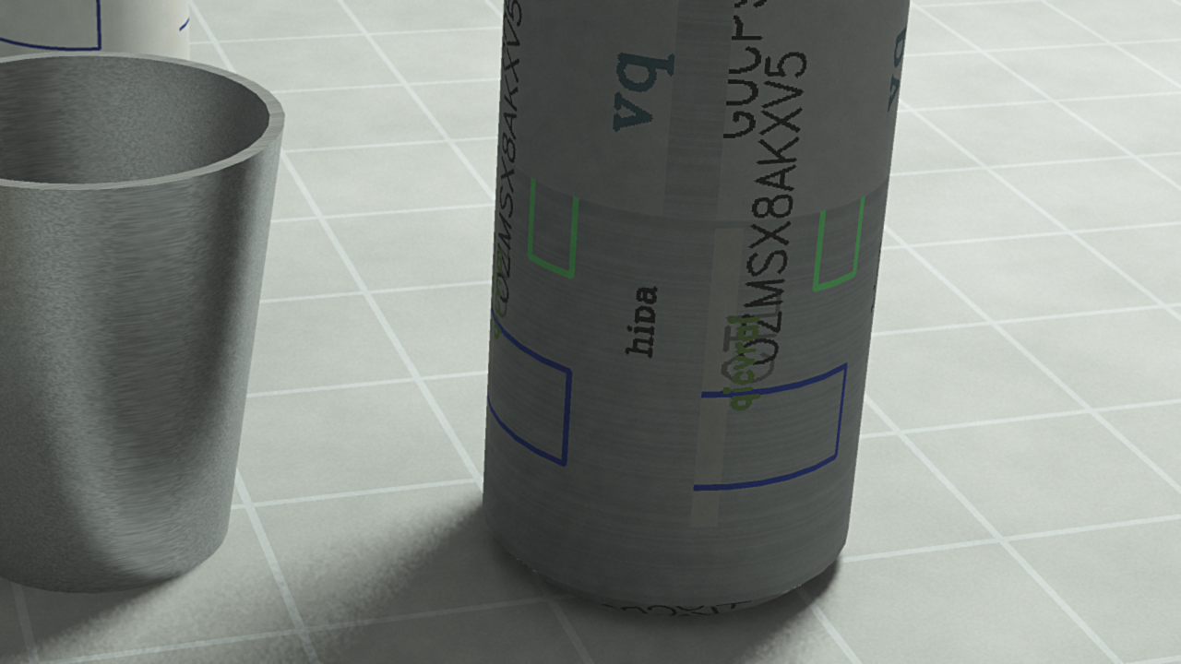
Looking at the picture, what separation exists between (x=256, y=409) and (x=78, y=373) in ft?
0.351

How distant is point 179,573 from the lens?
19.28 inches

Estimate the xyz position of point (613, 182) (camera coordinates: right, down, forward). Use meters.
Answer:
(0.004, -0.028, 0.444)

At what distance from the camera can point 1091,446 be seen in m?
0.565

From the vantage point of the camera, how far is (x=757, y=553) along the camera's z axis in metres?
0.478

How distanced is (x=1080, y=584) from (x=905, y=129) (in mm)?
277

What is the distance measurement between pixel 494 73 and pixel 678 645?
0.345 m

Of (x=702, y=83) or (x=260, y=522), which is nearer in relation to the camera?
(x=702, y=83)

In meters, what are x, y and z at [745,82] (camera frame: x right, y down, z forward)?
(0.028, -0.045, 0.433)

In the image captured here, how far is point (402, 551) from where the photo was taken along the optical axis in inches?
19.84

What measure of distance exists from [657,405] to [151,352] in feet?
0.318

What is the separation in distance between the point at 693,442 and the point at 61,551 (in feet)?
0.418

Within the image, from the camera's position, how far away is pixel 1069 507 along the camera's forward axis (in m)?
0.538

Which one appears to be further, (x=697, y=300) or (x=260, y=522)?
(x=260, y=522)

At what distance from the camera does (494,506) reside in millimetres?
498

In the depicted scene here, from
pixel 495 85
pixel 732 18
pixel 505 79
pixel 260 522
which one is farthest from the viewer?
pixel 495 85

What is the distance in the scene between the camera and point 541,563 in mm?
486

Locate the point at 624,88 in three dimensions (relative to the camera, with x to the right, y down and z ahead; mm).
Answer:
(6, -44, 436)

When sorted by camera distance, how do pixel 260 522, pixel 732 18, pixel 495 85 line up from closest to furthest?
pixel 732 18, pixel 260 522, pixel 495 85

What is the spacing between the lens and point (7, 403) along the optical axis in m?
0.459

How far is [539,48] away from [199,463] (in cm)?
11.0

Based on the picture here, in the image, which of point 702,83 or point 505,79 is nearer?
point 702,83

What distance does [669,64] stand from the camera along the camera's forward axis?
0.432m
